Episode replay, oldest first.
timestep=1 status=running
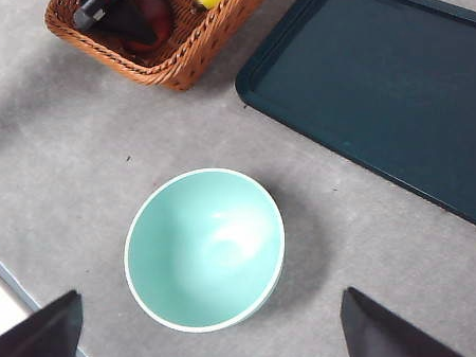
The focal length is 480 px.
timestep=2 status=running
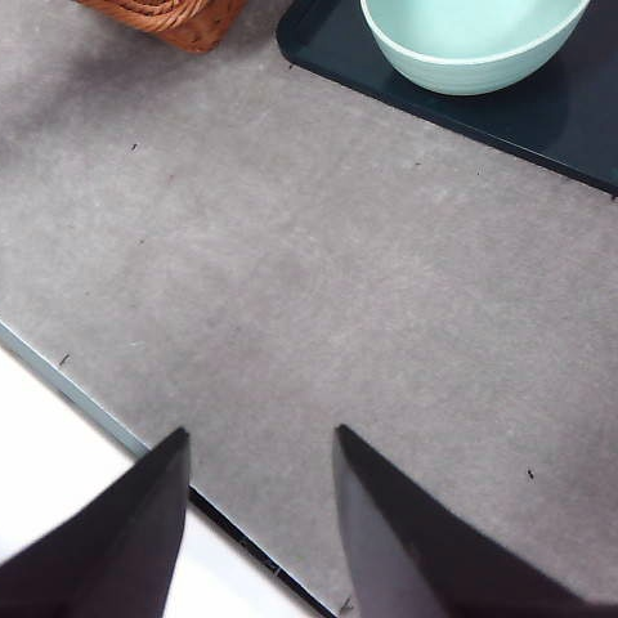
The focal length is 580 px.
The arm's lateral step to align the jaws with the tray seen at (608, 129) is 18.8 cm right.
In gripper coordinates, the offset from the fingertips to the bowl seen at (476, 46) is 13.1 cm right, 9.1 cm up and 28.2 cm forward.
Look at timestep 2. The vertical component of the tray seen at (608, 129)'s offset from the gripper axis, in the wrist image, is 4.8 cm up.
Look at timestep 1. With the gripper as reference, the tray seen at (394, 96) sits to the right.
